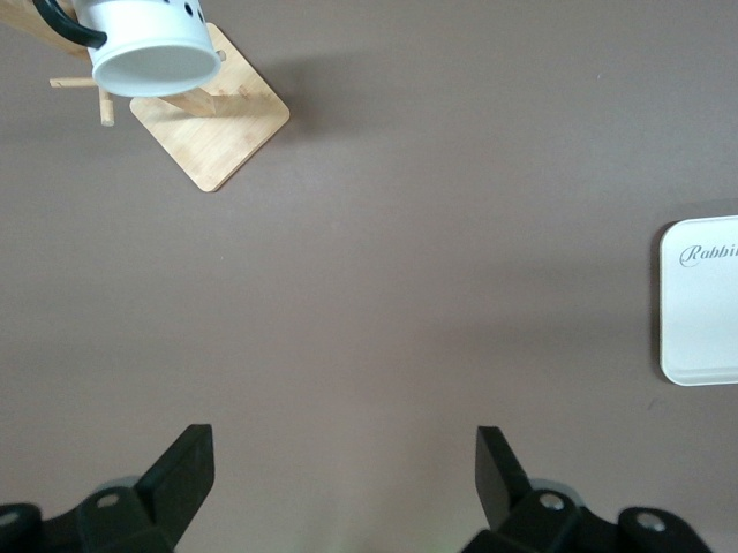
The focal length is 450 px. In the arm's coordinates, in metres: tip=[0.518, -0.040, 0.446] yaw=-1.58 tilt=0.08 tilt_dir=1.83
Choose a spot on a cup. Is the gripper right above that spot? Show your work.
Cup: at (150, 46)
Spot straight below the gripper: (392, 290)
Gap right in the picture ≈ -0.153 m
Gap up in the picture ≈ 0.213 m
Picture right, in the arm's axes = (cos(yaw), sin(yaw)) = (cos(-1.58), sin(-1.58)) = (-0.009, -1.000)
Picture up, in the arm's axes = (-sin(yaw), cos(yaw)) = (1.000, -0.009)
Move = gap right × picture right + gap up × picture up = -0.153 × (-0.009, -1.000) + 0.213 × (1.000, -0.009) = (0.214, 0.151) m
Goal = tip + move = (0.518, -0.040) + (0.214, 0.151) = (0.732, 0.111) m
Distance to move = √(0.214² + 0.151²) = 0.262 m
Lined up (within 0.02 m)? 0.262 ≥ 0.02, so no
